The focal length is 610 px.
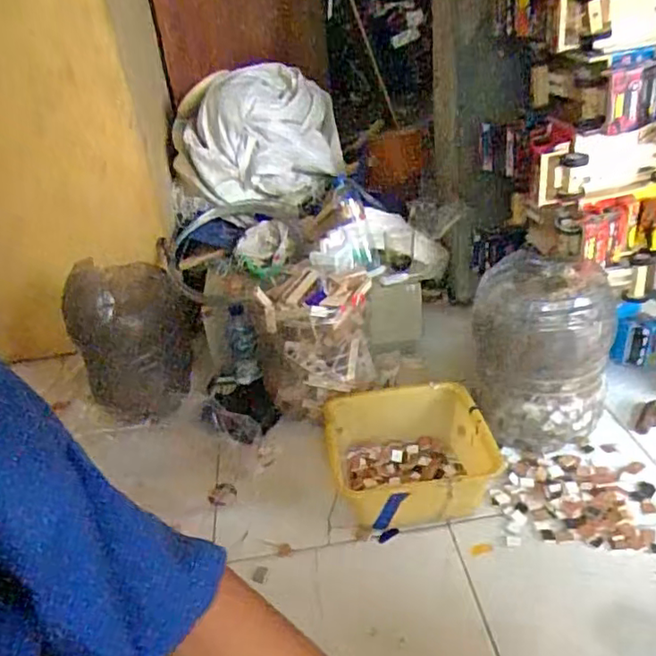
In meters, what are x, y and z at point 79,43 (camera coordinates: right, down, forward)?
(-0.540, -0.617, 1.317)

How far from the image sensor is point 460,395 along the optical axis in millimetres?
1115

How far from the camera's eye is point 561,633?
836 mm

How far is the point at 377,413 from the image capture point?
3.780 ft

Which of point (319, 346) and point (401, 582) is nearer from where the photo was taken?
point (401, 582)

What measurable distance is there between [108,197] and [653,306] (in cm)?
124.1

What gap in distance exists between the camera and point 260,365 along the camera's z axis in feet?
4.563

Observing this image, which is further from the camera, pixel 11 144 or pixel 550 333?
pixel 11 144

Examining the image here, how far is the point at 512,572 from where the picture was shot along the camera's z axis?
3.044 ft

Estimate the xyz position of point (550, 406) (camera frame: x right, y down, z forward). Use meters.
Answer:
(0.386, 0.136, 1.053)

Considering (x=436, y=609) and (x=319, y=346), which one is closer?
(x=436, y=609)

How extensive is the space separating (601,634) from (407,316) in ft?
2.474

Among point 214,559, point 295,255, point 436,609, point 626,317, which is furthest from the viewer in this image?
point 295,255

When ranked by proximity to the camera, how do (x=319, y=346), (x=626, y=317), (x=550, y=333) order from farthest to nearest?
(x=626, y=317), (x=319, y=346), (x=550, y=333)

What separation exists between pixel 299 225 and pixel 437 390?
58.9cm

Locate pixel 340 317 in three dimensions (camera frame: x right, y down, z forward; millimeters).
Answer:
(22, -19, 1132)

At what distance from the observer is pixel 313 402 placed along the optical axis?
1.243 m

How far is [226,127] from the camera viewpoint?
4.931 ft

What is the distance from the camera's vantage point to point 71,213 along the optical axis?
1.386 m

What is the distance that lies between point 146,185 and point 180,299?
0.306 metres

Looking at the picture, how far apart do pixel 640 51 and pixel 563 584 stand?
0.861 metres

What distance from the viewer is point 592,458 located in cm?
109.7

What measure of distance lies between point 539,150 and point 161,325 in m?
0.896
